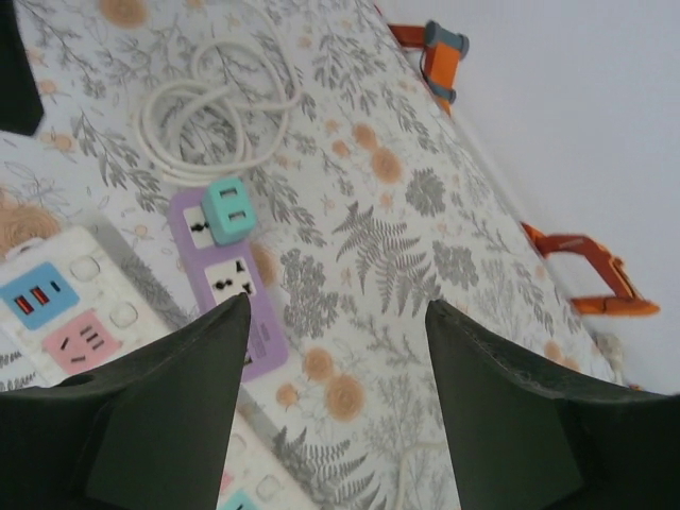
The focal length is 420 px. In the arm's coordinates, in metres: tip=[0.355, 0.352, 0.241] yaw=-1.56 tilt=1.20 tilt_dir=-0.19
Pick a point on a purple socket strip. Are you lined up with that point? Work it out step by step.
Purple socket strip: at (220, 271)
Spot straight below the gripper: (215, 346)
Error right in the picture ≈ -0.007 m
Error up in the picture ≈ 0.056 m
Picture right, in the arm's axes = (cos(yaw), sin(yaw)) = (cos(-1.56), sin(-1.56)) = (0.011, -1.000)
Picture up, in the arm's axes = (-sin(yaw), cos(yaw)) = (1.000, 0.011)
Move = error right × picture right + error up × picture up = -0.007 × (0.011, -1.000) + 0.056 × (1.000, 0.011) = (0.056, 0.008) m
Target = tip + move = (0.355, 0.352) + (0.056, 0.008) = (0.411, 0.360) m
Distance to move = √(0.056² + 0.008²) = 0.057 m
Lined up (within 0.02 m)? 0.057 ≥ 0.02, so no
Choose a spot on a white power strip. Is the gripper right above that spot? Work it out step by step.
White power strip: at (74, 316)
Spot straight below the gripper: (215, 346)
Error right in the picture ≈ -0.101 m
Error up in the picture ≈ 0.014 m
Picture right, in the arm's axes = (cos(yaw), sin(yaw)) = (cos(-1.56), sin(-1.56)) = (0.011, -1.000)
Picture up, in the arm's axes = (-sin(yaw), cos(yaw)) = (1.000, 0.011)
Move = error right × picture right + error up × picture up = -0.101 × (0.011, -1.000) + 0.014 × (1.000, 0.011) = (0.013, 0.101) m
Target = tip + move = (0.355, 0.352) + (0.013, 0.101) = (0.368, 0.453) m
Distance to move = √(0.013² + 0.101²) = 0.102 m
Lined up (within 0.02 m)? 0.102 ≥ 0.02, so no
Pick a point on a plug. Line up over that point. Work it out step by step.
Plug: at (227, 207)
Spot straight below the gripper: (215, 346)
Error right in the picture ≈ -0.014 m (measured parallel to the ground, though from here the point appears right of the landing spot)
Error up in the picture ≈ 0.092 m
Picture right, in the arm's axes = (cos(yaw), sin(yaw)) = (cos(-1.56), sin(-1.56)) = (0.011, -1.000)
Picture up, in the arm's axes = (-sin(yaw), cos(yaw)) = (1.000, 0.011)
Move = error right × picture right + error up × picture up = -0.014 × (0.011, -1.000) + 0.092 × (1.000, 0.011) = (0.092, 0.015) m
Target = tip + move = (0.355, 0.352) + (0.092, 0.015) = (0.447, 0.367) m
Distance to move = √(0.092² + 0.015²) = 0.093 m
Lined up to begin with (within 0.02 m)? 0.093 ≥ 0.02, so no
